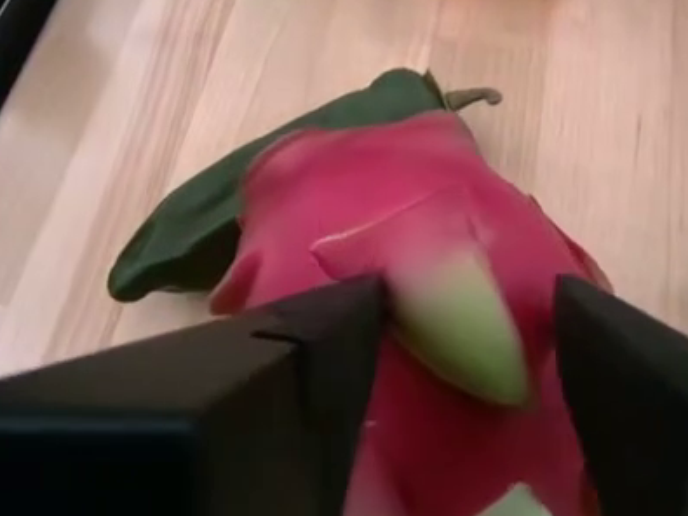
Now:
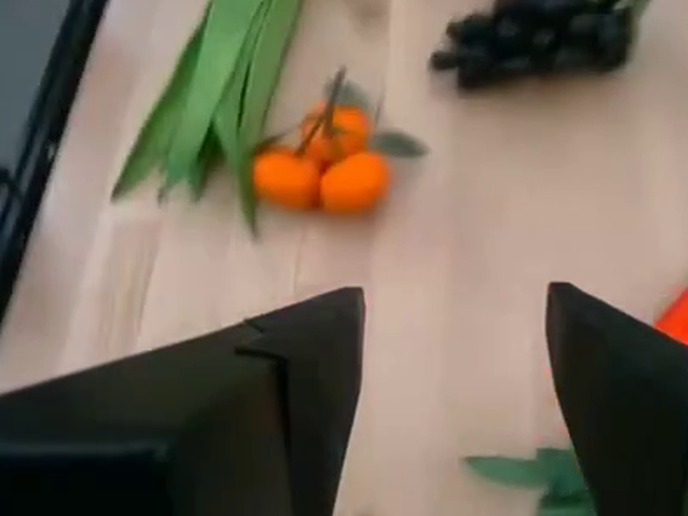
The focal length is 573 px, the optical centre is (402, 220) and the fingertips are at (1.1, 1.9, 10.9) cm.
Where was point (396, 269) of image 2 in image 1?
[590, 10]
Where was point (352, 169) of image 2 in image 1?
out of view
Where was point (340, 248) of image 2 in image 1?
out of view
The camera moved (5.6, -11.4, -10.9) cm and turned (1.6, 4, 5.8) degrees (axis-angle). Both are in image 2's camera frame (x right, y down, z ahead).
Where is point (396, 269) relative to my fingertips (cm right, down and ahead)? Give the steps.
Same point in image 1: (590, 10)
Lens distortion: small
Corrected for the turn = (590, 10) rotated by (-1.6, -4, -5.8) degrees = (524, 16)
Shift in y = 16 - 269 = -253 px
Pixels from centre = 16 - 220 = -204 px
Depth = (focal length * move down - pixels from centre * move ahead) / shift = (573 * (-11.4) - (-204) * (-10.9)) / (-253) = (-6532.2 - 2223.6) / (-253) = -8755.8 / (-253) = 34.6 cm
Right of the camera = (x - centre x) * depth / focal length = (396 - 402) * 34.6 / 573 = -0.4 cm
Down from the camera = (y - centre y) * depth / focal length = (269 - 220) * 34.6 / 573 = 3.0 cm
From the fingertips = (right, down, depth) - fingertips = (-0.4, 3.0, 34.6) - (1.1, 1.9, 10.9) = (-1.5, 1.1, 23.7) cm
Between the fingers? no
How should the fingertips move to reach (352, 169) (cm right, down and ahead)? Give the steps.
Same point in image 1: out of view, so can't triangulate
Estimated depth: about 34.1 cm
Right of the camera = (x - centre x) * depth / focal length = (352 - 402) * 34.1 / 573 = -3.0 cm
Down from the camera = (y - centre y) * depth / focal length = (169 - 220) * 34.1 / 573 = -3.0 cm
From the fingertips = (right, down, depth) - fingertips = (-3.0, -3.0, 34.1) - (1.1, 1.9, 10.9) = (-4.1, -4.9, 23.2) cm
Between the fingers? no
